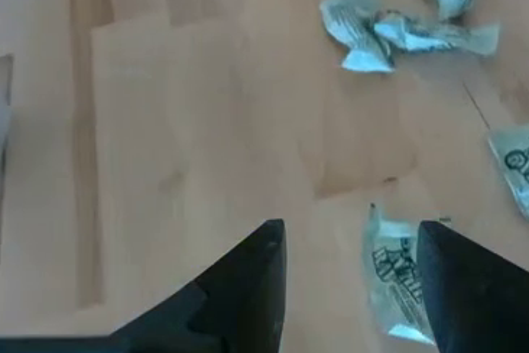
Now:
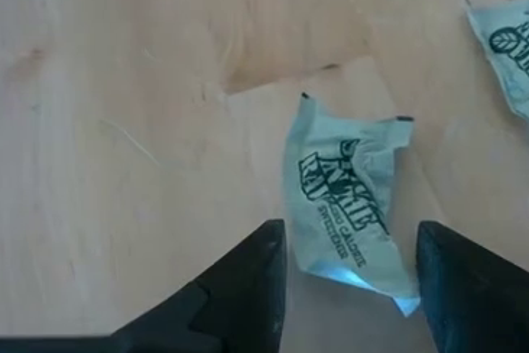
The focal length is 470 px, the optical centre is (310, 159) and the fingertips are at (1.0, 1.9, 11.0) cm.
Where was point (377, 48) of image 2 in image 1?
[423, 164]
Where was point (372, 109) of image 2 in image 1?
[421, 213]
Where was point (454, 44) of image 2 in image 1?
[479, 161]
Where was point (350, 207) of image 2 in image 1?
[412, 286]
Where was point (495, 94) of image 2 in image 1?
[510, 202]
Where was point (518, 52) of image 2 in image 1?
[525, 170]
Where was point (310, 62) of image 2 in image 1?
[374, 176]
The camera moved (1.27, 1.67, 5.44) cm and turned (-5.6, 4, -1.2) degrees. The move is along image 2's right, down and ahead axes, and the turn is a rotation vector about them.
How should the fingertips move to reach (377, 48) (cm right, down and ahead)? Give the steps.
Match in image 1: (423, 164)
Lens distortion: small
With the camera's turn undone = (423, 164) rotated by (5.6, -4, 1.2) degrees = (389, 120)
Shift in y = 120 - 48 = 72 px
Pixels from centre = 120 - 159 = -39 px
Depth = (focal length * move down - pixels from centre * move ahead) / shift = (470 * 1.67 - (-39) * 5.44) / 72 = (784.9 - (-212.16)) / 72 = 997.06 / 72 = 13.8 cm
Right of the camera = (x - centre x) * depth / focal length = (377 - 310) * 13.8 / 470 = 2.0 cm
Down from the camera = (y - centre y) * depth / focal length = (48 - 159) * 13.8 / 470 = -3.3 cm
From the fingertips = (right, down, depth) - fingertips = (2.0, -3.3, 13.8) - (1.0, 1.9, 11.0) = (1.0, -5.2, 2.8) cm
Would the fingertips close on that exact spot? no
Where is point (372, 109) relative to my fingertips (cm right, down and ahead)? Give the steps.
Match in image 1: (421, 213)
Lens distortion: small
With the camera's turn undone = (421, 213) rotated by (5.6, -4, 1.2) degrees = (386, 168)
Shift in y = 168 - 109 = 59 px
Pixels from centre = 168 - 159 = 9 px
Depth = (focal length * move down - pixels from centre * move ahead) / shift = (470 * 1.67 - 9 * 5.44) / 59 = (784.9 - 48.96) / 59 = 735.94 / 59 = 12.5 cm
Right of the camera = (x - centre x) * depth / focal length = (372 - 310) * 12.5 / 470 = 1.6 cm
Down from the camera = (y - centre y) * depth / focal length = (109 - 159) * 12.5 / 470 = -1.3 cm
From the fingertips = (right, down, depth) - fingertips = (1.6, -1.3, 12.5) - (1.0, 1.9, 11.0) = (0.6, -3.2, 1.5) cm
Would the fingertips close on that exact spot? no
